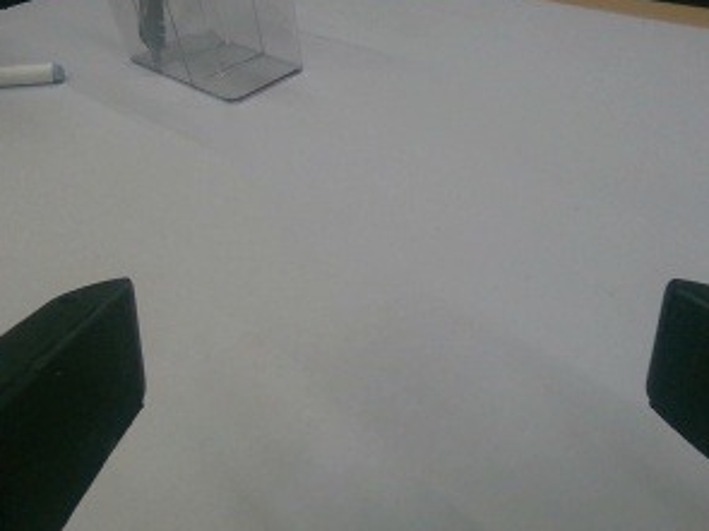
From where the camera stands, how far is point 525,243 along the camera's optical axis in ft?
0.652

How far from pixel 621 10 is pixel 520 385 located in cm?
36.0

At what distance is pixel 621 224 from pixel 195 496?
0.177 meters

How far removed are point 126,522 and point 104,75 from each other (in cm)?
31.1

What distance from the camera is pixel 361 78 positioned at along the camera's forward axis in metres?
0.319

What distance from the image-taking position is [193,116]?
0.969 feet

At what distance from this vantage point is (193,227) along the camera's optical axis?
0.724 feet

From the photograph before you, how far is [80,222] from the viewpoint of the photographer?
229 millimetres

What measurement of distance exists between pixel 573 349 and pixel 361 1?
362 mm

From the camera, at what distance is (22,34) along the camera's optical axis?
422 millimetres

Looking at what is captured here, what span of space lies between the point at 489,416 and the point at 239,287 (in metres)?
0.098

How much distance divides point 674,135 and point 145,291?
245mm

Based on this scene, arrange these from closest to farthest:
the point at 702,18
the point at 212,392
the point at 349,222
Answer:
the point at 212,392, the point at 349,222, the point at 702,18

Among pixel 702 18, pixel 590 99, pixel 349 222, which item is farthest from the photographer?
pixel 702 18

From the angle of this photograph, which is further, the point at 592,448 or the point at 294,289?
the point at 294,289

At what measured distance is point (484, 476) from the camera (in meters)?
0.135

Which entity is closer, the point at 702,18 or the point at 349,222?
the point at 349,222

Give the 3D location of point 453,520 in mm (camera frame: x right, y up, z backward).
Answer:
(24, -62, -128)

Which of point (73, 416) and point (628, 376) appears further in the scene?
point (628, 376)

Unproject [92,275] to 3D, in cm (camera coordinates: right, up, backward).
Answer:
(-10.4, -0.4, -20.3)

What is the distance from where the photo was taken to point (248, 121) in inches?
11.27

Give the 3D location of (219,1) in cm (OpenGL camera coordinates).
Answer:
(-7.1, 14.0, -27.2)

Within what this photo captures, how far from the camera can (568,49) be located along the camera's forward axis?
331 mm
